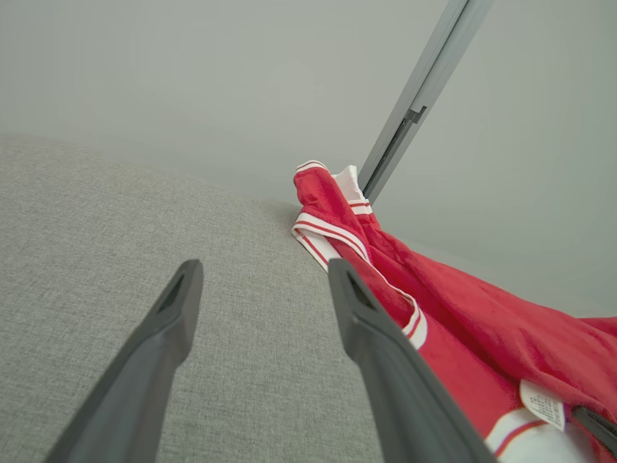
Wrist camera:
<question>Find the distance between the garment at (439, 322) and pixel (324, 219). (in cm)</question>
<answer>13.3</answer>
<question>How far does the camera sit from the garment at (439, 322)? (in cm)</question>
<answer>25.8</answer>
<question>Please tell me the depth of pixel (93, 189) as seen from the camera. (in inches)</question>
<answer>10.4</answer>
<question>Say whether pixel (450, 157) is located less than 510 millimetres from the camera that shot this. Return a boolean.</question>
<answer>False</answer>
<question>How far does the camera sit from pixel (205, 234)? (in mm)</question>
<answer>266</answer>
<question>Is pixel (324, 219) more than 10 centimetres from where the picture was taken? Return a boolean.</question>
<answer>True</answer>
